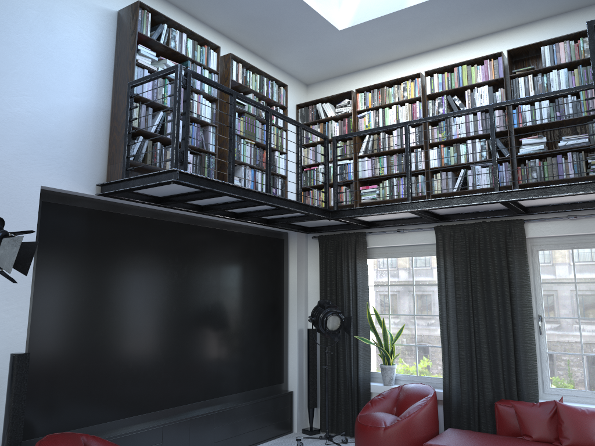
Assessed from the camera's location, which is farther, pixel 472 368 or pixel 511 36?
pixel 511 36

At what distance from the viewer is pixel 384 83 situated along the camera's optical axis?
623cm

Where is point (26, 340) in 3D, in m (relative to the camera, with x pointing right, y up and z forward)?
(-2.00, -1.02, 3.80)

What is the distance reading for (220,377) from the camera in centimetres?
540

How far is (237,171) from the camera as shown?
18.0 ft

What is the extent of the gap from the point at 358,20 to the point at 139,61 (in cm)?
247

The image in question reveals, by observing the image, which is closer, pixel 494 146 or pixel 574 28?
pixel 494 146

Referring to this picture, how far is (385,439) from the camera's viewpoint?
15.7 feet

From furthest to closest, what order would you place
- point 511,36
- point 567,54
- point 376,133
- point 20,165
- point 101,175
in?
point 376,133 → point 511,36 → point 567,54 → point 101,175 → point 20,165

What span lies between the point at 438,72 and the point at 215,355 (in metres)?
3.99

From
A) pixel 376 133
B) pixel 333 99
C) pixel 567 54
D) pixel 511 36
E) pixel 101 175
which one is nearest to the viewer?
pixel 101 175

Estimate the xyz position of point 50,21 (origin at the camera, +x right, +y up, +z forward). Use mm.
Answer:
(-1971, 1444, 4114)

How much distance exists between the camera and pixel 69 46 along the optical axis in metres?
4.23

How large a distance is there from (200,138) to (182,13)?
1.42m

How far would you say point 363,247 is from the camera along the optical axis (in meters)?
6.23

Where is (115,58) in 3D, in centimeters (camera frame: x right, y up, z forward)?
(-162, 127, 457)

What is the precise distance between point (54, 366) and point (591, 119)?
523 centimetres

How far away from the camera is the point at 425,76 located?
589 cm

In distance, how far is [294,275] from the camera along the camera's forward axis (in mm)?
6551

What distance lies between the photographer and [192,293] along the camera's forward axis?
17.1ft

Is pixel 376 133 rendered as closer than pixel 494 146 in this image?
No

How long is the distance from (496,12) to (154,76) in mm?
3603

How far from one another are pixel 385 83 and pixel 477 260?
7.71 ft
